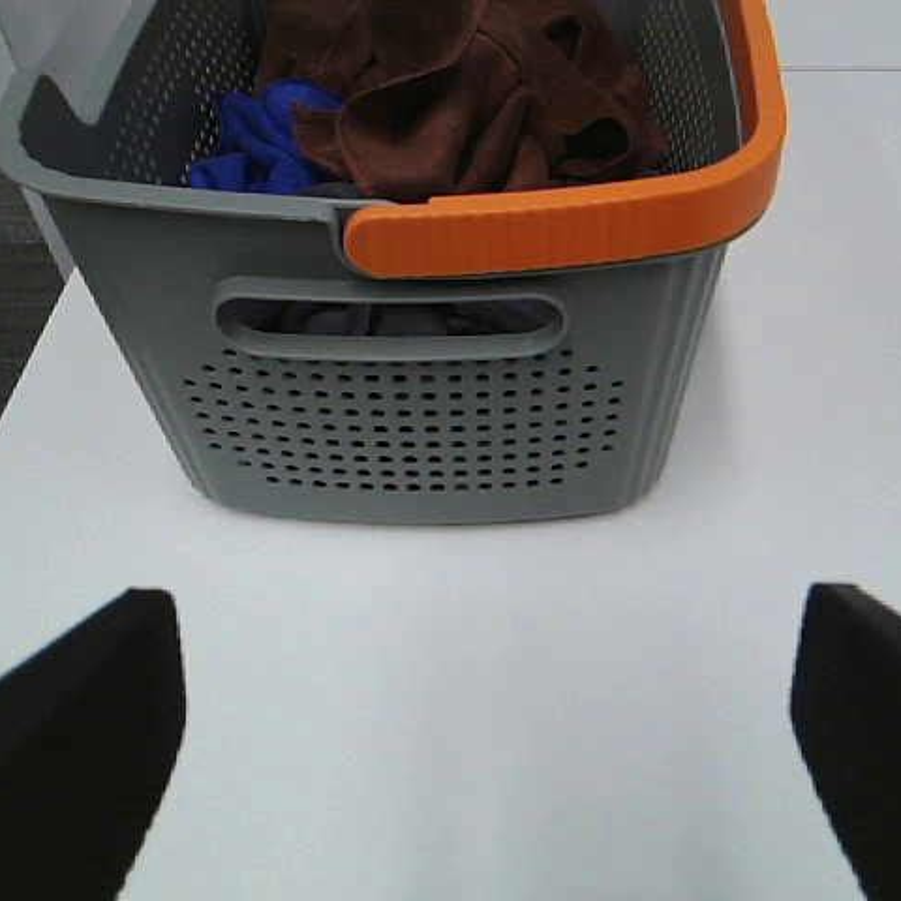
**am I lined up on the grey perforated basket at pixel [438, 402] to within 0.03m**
nope

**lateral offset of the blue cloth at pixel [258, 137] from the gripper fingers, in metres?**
left: 0.114m

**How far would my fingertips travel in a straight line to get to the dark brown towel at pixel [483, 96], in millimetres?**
350mm

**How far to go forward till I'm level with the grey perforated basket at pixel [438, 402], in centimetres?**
23.0cm

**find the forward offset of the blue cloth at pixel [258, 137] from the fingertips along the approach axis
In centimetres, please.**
40.2cm

